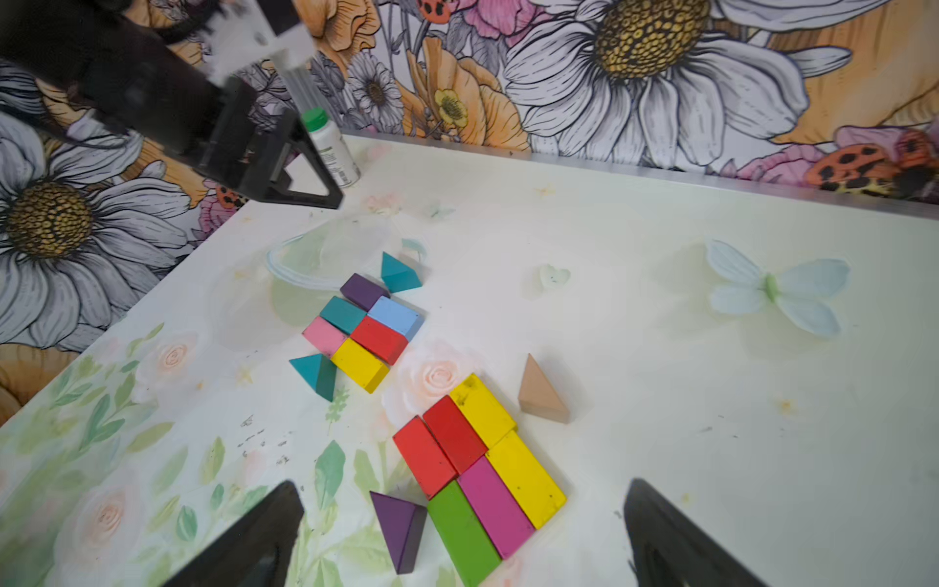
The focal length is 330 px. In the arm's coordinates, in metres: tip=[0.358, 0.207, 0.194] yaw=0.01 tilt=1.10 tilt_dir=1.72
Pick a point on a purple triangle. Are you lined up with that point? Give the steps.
Purple triangle: pixel (402, 516)
Spot straight below the gripper: (524, 531)
Gap right in the picture ≈ -0.086 m
Gap up in the picture ≈ 0.008 m
Picture right, in the arm's axes = (cos(yaw), sin(yaw)) = (cos(0.01), sin(0.01)) = (1.000, 0.010)
Picture up, in the arm's axes = (-sin(yaw), cos(yaw)) = (-0.010, 1.000)
Move = gap right * picture right + gap up * picture up = -0.086 * (1.000, 0.010) + 0.008 * (-0.010, 1.000) = (-0.086, 0.007) m
Target = tip + move = (0.358, 0.207) + (-0.086, 0.007) = (0.272, 0.214) m
Length of the move = sqrt((-0.086)^2 + 0.007^2) = 0.086 m
Lined up (within 0.02 m)? 0.086 >= 0.02, so no
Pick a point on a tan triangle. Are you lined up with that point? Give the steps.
Tan triangle: pixel (539, 400)
Spot straight below the gripper: (524, 531)
Gap right in the picture ≈ 0.021 m
Gap up in the picture ≈ 0.081 m
Picture right, in the arm's axes = (cos(yaw), sin(yaw)) = (cos(0.01), sin(0.01)) = (1.000, 0.010)
Picture up, in the arm's axes = (-sin(yaw), cos(yaw)) = (-0.010, 1.000)
Move = gap right * picture right + gap up * picture up = 0.021 * (1.000, 0.010) + 0.081 * (-0.010, 1.000) = (0.020, 0.081) m
Target = tip + move = (0.358, 0.207) + (0.020, 0.081) = (0.378, 0.288) m
Length of the move = sqrt(0.020^2 + 0.081^2) = 0.083 m
Lined up (within 0.02 m)? 0.083 >= 0.02, so no
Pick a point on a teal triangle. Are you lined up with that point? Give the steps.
Teal triangle: pixel (314, 368)
Spot straight below the gripper: (524, 531)
Gap right in the picture ≈ -0.197 m
Gap up in the picture ≈ 0.130 m
Picture right, in the arm's axes = (cos(yaw), sin(yaw)) = (cos(0.01), sin(0.01)) = (1.000, 0.010)
Picture up, in the arm's axes = (-sin(yaw), cos(yaw)) = (-0.010, 1.000)
Move = gap right * picture right + gap up * picture up = -0.197 * (1.000, 0.010) + 0.130 * (-0.010, 1.000) = (-0.198, 0.128) m
Target = tip + move = (0.358, 0.207) + (-0.198, 0.128) = (0.160, 0.335) m
Length of the move = sqrt((-0.198)^2 + 0.128^2) = 0.236 m
Lined up (within 0.02 m)? 0.236 >= 0.02, so no
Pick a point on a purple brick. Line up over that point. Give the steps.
Purple brick: pixel (360, 290)
Spot straight below the gripper: (524, 531)
Gap right in the picture ≈ -0.172 m
Gap up in the picture ≈ 0.226 m
Picture right, in the arm's axes = (cos(yaw), sin(yaw)) = (cos(0.01), sin(0.01)) = (1.000, 0.010)
Picture up, in the arm's axes = (-sin(yaw), cos(yaw)) = (-0.010, 1.000)
Move = gap right * picture right + gap up * picture up = -0.172 * (1.000, 0.010) + 0.226 * (-0.010, 1.000) = (-0.174, 0.224) m
Target = tip + move = (0.358, 0.207) + (-0.174, 0.224) = (0.184, 0.431) m
Length of the move = sqrt((-0.174)^2 + 0.224^2) = 0.284 m
Lined up before the move (within 0.02 m)? 0.284 >= 0.02, so no
